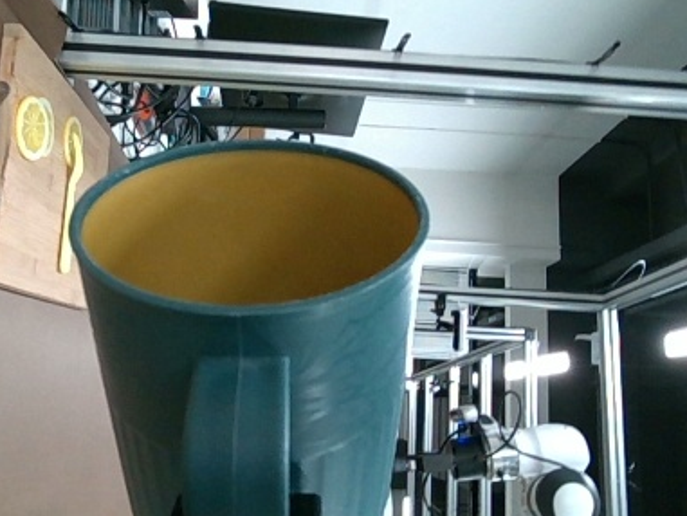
At what distance from the camera does the board at pixel 17,233 appear?
63 cm
Does the cup at pixel 247,314 fall at a range of less than 26 cm from the camera? (Y/N)
Y
camera-to-spot at 586,300 minus camera-to-handle at pixel 237,495?
179 cm
Measure the handle at pixel 237,495 to the spot at 132,96, straight line.
101 cm
whats closer to the camera the spot at 384,213 or the spot at 65,51
the spot at 384,213
Can you tell how far the spot at 217,433 is from the camera?
11 cm
How far back from the lens is the spot at 96,451?
101 cm
